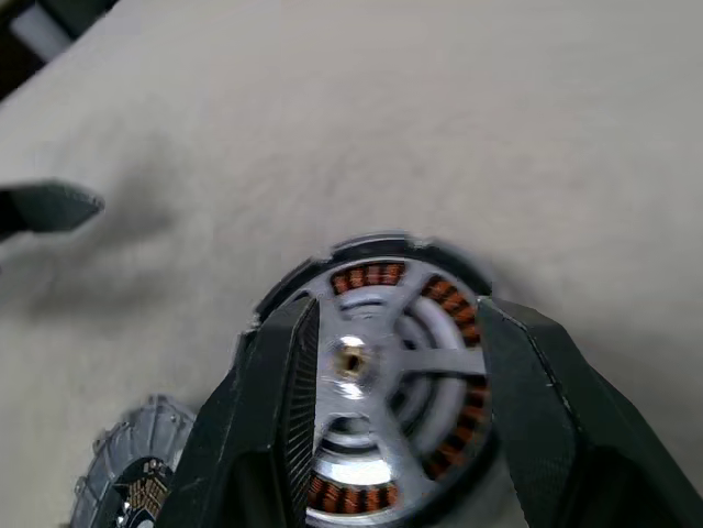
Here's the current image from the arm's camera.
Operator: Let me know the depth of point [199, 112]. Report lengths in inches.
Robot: 12.4
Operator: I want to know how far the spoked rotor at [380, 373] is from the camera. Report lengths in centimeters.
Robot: 12.4
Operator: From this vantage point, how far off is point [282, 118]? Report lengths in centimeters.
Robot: 26.4
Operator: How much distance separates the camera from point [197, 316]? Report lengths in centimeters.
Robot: 20.5
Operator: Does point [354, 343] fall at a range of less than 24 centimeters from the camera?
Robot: Yep.
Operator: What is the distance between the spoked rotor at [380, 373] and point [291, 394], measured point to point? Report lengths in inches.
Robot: 2.3
